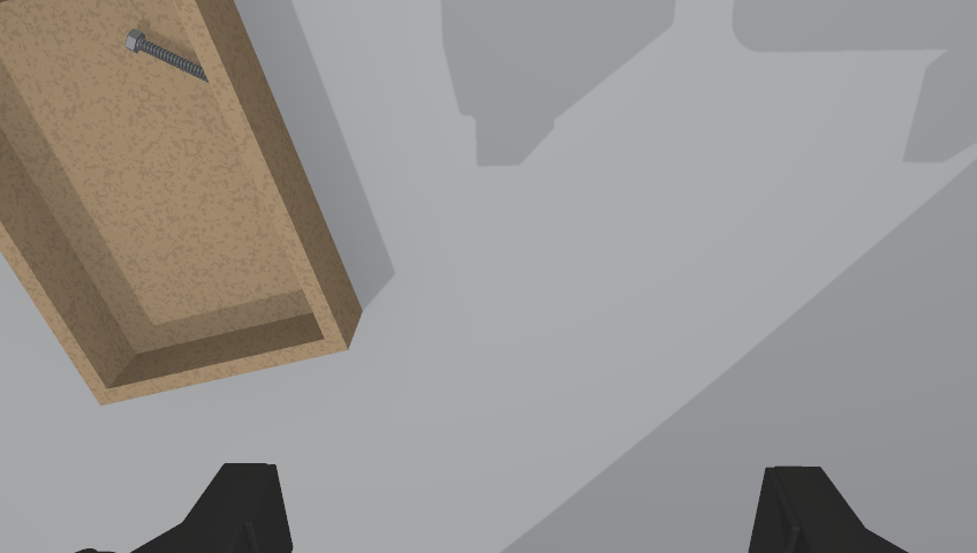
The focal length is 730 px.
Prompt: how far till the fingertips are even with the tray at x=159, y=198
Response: about 7.6 cm

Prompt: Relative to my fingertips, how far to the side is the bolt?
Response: left 8.4 cm

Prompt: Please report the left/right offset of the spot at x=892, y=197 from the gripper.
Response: right 9.6 cm

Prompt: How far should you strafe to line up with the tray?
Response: left 9.4 cm

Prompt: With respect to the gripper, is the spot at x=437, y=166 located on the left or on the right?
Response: left

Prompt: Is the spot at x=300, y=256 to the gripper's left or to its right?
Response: left

